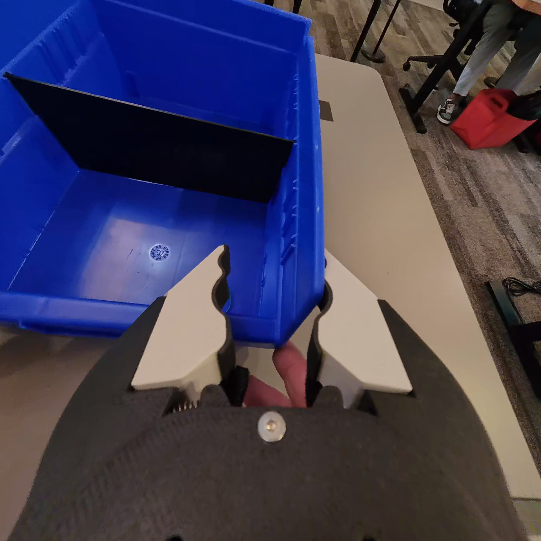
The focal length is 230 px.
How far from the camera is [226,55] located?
0.774 feet

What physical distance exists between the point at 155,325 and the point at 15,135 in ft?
0.635

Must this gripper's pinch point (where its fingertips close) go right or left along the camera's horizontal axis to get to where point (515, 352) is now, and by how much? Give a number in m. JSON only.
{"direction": "right", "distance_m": 1.188}

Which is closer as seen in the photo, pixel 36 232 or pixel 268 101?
pixel 36 232

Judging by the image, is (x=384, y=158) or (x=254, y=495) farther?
(x=384, y=158)

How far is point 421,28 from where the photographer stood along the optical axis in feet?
9.187

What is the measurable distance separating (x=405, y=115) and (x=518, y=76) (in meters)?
0.880

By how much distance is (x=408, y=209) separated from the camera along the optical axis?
11.14 inches

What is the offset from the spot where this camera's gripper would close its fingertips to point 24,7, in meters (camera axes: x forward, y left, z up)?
(0.002, 0.167, 0.164)

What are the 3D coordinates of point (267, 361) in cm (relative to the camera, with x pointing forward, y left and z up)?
(17.9, 0.3, -7.2)

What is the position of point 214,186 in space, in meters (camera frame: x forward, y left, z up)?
(0.222, 0.054, 0.082)

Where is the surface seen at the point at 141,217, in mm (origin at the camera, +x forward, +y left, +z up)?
(207, 117, 48)

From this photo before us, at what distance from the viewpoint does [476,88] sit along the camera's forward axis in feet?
7.667

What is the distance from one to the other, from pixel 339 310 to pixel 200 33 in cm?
29.7

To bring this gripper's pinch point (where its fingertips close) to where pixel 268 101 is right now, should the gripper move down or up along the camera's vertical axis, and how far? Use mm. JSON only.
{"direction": "up", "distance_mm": 187}

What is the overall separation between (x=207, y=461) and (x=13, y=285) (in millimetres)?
215

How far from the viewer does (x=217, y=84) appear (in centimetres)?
25.9

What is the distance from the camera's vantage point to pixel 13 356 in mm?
151

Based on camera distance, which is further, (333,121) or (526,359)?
(526,359)

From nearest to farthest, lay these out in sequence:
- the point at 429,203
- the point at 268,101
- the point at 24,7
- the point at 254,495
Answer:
the point at 254,495 < the point at 24,7 < the point at 268,101 < the point at 429,203

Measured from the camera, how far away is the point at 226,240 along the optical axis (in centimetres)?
21.4

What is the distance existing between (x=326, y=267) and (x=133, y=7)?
0.300 metres

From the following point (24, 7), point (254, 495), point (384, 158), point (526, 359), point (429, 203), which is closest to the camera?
point (254, 495)

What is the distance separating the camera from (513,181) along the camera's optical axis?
1742mm

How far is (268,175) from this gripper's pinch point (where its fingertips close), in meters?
0.087

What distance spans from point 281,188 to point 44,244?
0.644 feet

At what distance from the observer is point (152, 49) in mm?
234
